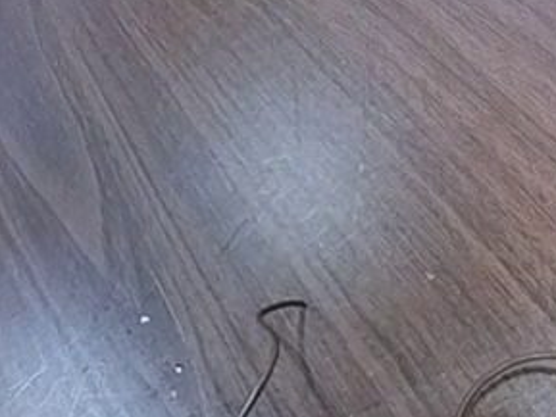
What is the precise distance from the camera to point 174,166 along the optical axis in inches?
9.04

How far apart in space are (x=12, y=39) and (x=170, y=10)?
96mm

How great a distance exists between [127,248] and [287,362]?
73 millimetres

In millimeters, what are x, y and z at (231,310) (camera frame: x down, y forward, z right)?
(31, 197, -14)

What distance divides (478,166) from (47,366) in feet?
0.52

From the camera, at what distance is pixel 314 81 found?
0.734ft

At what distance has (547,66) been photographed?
0.639ft

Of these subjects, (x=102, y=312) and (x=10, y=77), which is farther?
(x=10, y=77)

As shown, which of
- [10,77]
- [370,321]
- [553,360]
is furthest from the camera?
[10,77]

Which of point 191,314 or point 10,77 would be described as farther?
point 10,77

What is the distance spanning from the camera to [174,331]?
20.1 centimetres

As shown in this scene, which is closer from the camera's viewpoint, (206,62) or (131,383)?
(131,383)

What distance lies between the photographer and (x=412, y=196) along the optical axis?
192 mm

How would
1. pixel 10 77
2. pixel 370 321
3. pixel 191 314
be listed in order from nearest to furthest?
1. pixel 370 321
2. pixel 191 314
3. pixel 10 77

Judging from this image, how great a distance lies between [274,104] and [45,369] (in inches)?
4.82

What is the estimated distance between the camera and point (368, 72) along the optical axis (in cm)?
21.7

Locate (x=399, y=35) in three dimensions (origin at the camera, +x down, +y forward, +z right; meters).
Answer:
(-0.060, 0.219, 0.042)

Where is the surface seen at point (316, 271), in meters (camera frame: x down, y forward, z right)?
(0.019, 0.193, 0.011)

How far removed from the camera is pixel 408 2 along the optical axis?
224 mm

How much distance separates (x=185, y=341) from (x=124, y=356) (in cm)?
2.3

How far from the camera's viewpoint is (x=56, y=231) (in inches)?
9.34

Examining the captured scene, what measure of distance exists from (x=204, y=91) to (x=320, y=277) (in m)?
0.09

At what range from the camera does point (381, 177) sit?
0.20 m
